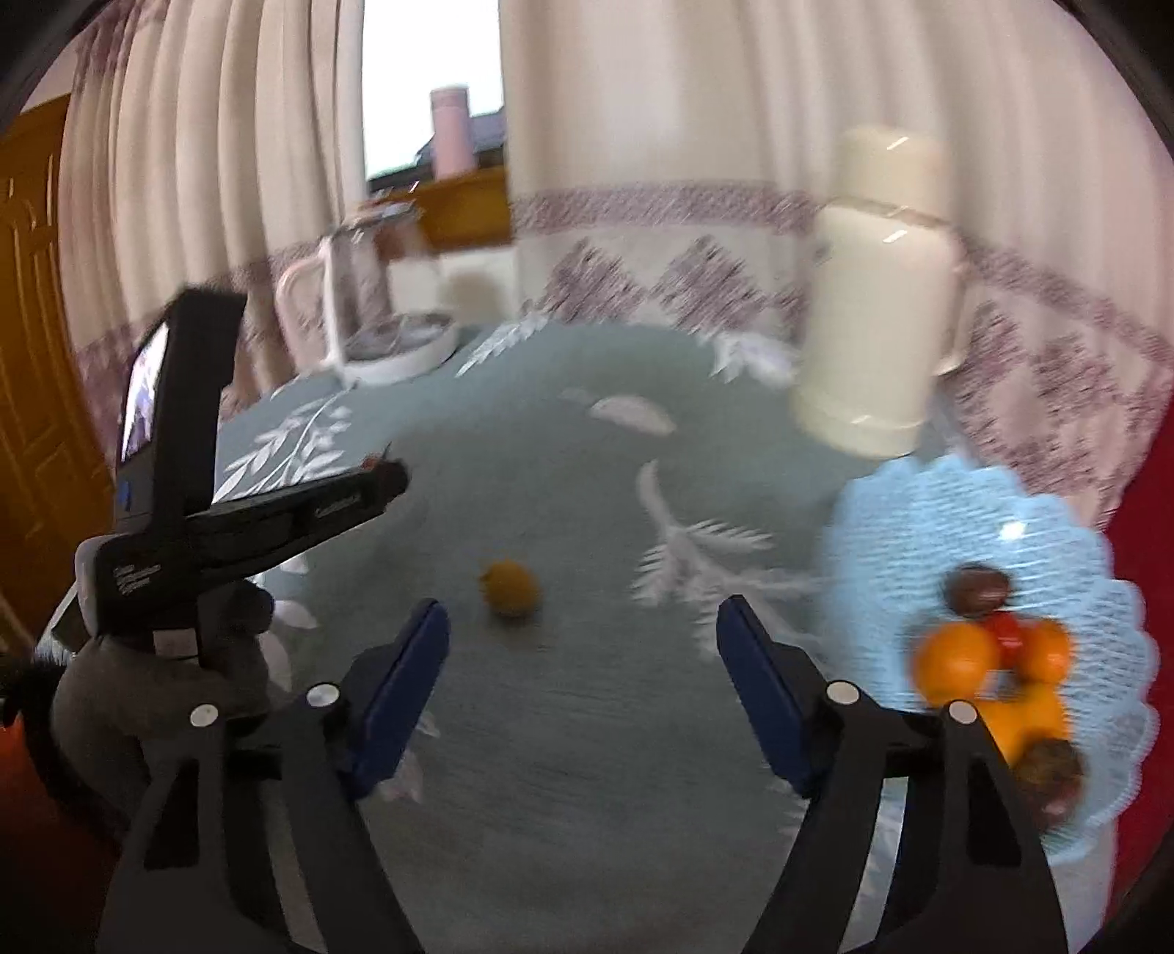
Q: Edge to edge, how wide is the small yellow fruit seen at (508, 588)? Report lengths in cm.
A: 2.8 cm
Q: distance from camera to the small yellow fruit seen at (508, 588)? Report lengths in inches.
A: 8.0 in
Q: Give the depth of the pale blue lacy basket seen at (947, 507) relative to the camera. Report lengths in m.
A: 0.193 m
